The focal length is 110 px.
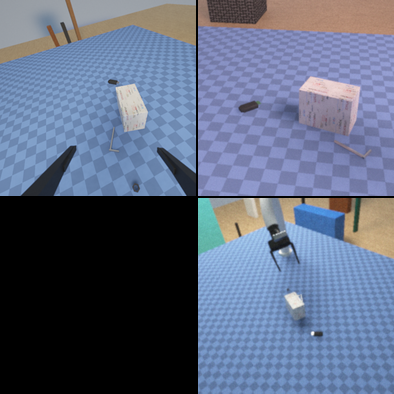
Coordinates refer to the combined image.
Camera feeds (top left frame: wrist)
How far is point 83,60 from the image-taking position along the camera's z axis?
630mm

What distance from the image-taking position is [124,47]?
2.130 ft

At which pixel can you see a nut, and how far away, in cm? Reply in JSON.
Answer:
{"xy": [138, 186], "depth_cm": 20.3}

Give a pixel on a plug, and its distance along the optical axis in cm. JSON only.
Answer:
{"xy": [113, 81], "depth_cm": 43.1}

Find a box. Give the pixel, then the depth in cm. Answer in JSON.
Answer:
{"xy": [131, 107], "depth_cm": 24.6}

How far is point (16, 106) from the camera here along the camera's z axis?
464 millimetres

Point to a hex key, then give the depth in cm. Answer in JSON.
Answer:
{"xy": [111, 142], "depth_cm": 27.5}

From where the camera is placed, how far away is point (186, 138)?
24.3 centimetres

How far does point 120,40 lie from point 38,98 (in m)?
0.62

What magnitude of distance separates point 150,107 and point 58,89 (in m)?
0.37

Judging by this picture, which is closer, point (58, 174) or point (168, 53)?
point (58, 174)

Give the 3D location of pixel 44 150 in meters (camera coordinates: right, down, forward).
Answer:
(-0.142, 0.142, 0.309)

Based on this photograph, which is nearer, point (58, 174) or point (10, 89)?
point (58, 174)

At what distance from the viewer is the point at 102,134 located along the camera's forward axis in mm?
301

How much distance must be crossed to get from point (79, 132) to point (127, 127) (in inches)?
5.47

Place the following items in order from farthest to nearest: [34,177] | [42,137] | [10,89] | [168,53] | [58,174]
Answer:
[10,89], [168,53], [42,137], [34,177], [58,174]

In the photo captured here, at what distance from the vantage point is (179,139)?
0.808 feet

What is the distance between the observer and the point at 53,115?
0.39 metres

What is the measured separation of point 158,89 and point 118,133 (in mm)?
217

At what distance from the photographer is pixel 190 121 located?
26.7 cm

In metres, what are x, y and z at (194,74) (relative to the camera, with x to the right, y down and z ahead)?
(0.369, -0.089, 0.378)
